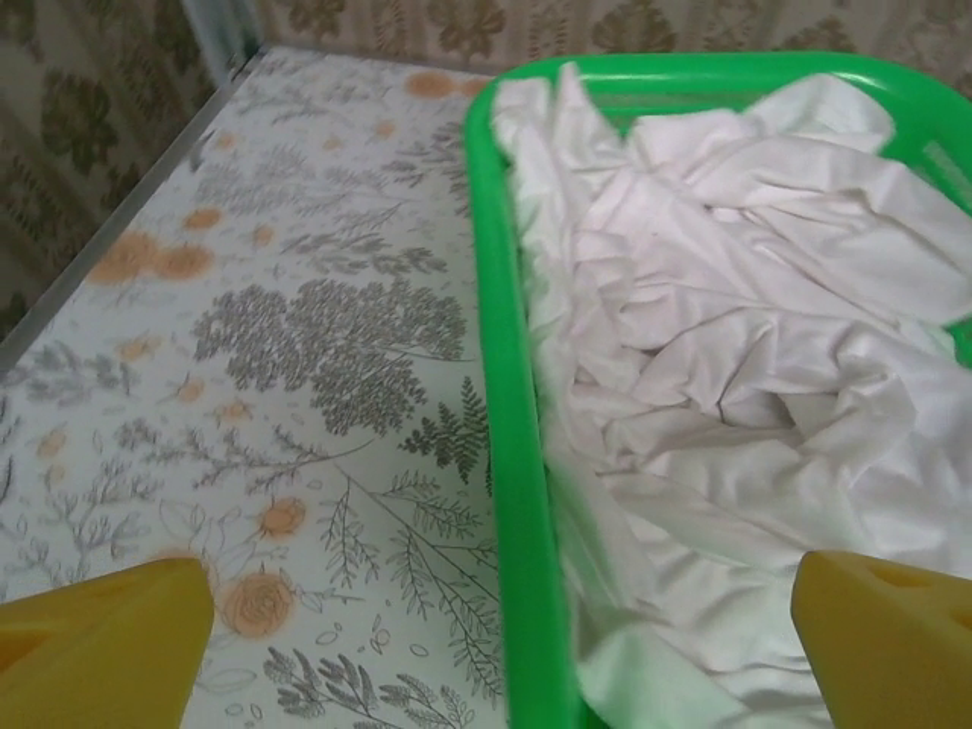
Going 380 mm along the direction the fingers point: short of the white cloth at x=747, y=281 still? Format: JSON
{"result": false}
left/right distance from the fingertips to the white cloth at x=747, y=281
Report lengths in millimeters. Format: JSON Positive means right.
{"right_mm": 129}
